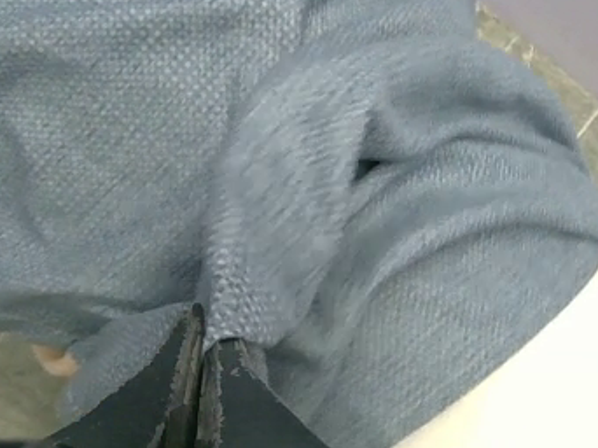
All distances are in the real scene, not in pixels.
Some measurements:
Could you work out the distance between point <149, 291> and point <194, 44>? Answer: Best guess: 62 millimetres.
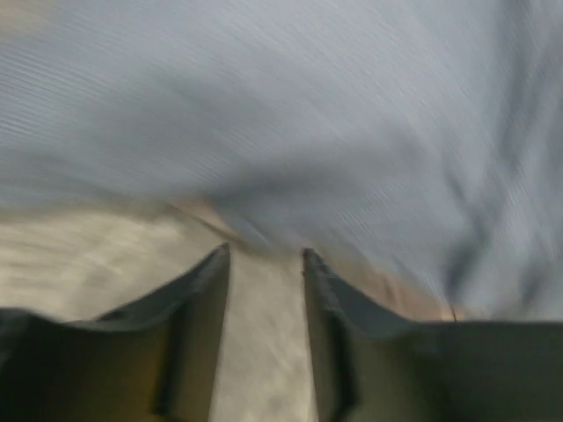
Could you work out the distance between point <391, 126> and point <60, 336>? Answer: Best guess: 190 millimetres.
